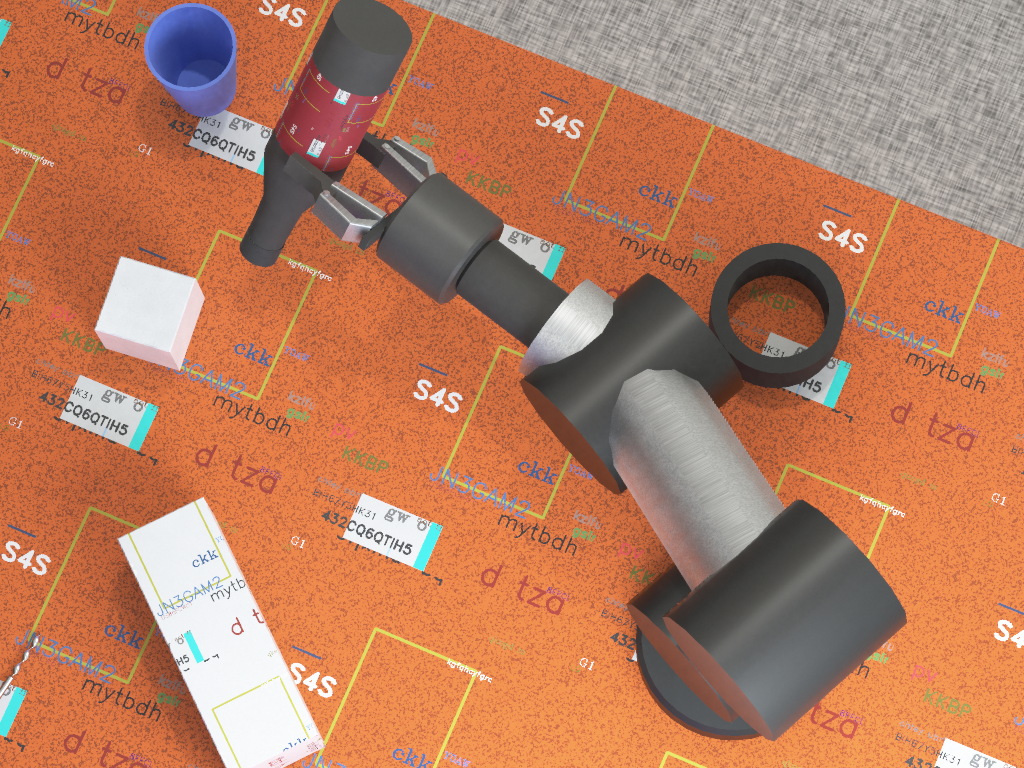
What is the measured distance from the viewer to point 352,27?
2244mm

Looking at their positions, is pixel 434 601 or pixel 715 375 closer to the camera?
pixel 715 375

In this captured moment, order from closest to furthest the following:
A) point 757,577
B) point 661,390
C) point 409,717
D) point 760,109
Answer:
point 757,577 < point 661,390 < point 409,717 < point 760,109

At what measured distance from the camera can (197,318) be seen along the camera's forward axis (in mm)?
2452

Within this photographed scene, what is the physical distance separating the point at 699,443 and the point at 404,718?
14.02 inches

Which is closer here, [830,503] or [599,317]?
[599,317]

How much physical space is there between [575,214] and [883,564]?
1.169 ft

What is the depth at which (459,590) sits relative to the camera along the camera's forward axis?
2.401 meters

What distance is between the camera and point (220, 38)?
2.449 m

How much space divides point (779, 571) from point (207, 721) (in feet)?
1.564

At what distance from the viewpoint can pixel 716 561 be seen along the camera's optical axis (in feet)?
6.923

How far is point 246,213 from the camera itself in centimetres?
247.2

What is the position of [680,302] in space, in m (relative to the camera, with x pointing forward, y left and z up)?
(2.248, -0.118, 0.057)

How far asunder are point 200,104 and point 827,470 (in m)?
0.551

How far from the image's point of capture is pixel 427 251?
7.471 feet

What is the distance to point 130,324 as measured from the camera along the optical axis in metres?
2.392

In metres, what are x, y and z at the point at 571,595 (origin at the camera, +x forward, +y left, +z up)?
(2.398, -0.044, -0.158)
